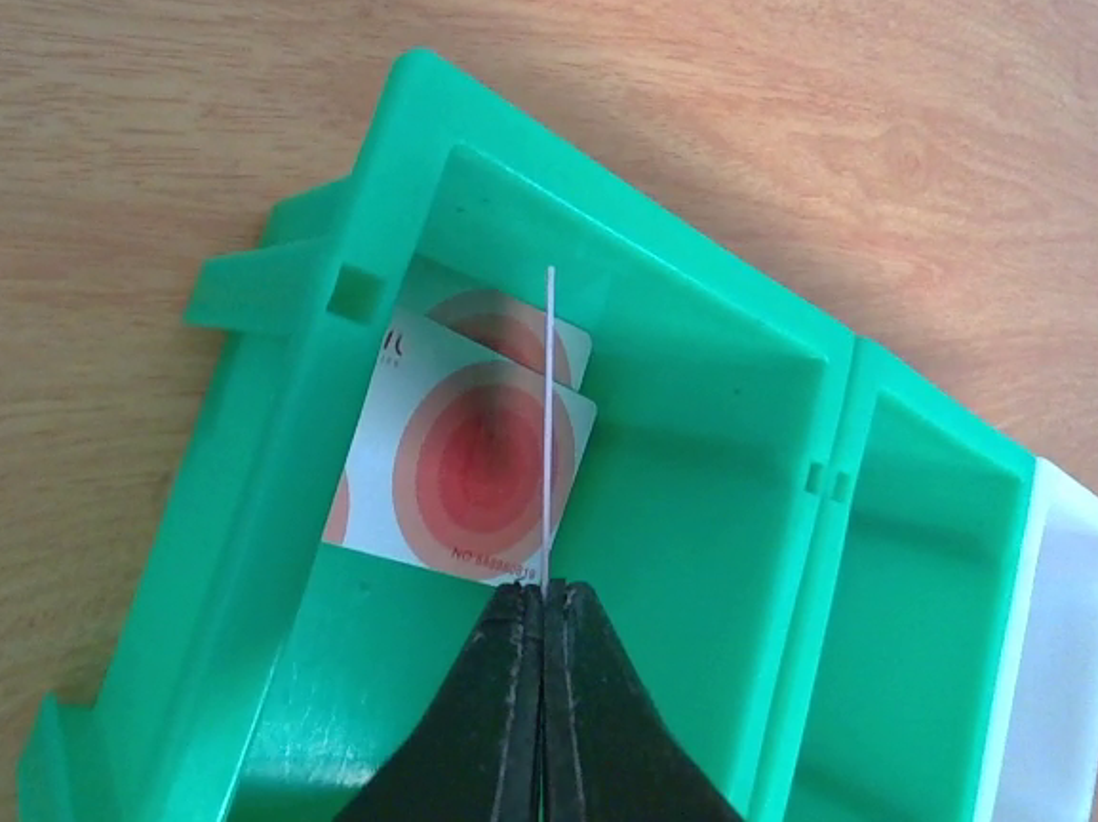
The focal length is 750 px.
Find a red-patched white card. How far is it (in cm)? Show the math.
Pixel: (440, 489)
Endpoints: (428, 566), (485, 349)
Size in pixels = √((485 - 428)² + (566 - 349)²) = 224 px
Physical size ≈ 5.3 cm
Distance from the camera = focal length × physical size / size in pixels = 750 × 5.3 / 224 = 17.7 cm
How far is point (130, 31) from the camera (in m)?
0.147
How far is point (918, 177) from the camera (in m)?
0.339
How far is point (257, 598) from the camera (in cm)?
9.1
